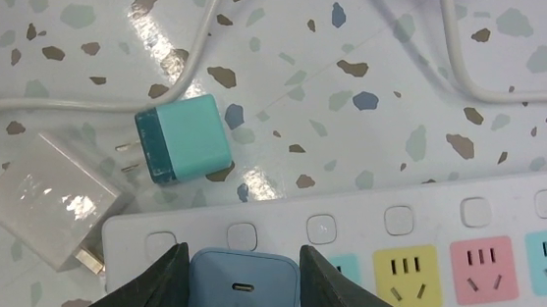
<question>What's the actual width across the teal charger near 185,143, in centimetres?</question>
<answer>~4.4 cm.</answer>
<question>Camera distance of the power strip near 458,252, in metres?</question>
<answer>~0.203 m.</answer>
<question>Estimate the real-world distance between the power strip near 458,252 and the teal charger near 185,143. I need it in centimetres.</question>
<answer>~15.6 cm.</answer>
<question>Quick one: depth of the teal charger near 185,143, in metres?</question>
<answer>~0.206 m.</answer>
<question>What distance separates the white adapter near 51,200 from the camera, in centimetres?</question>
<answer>~19.9 cm.</answer>
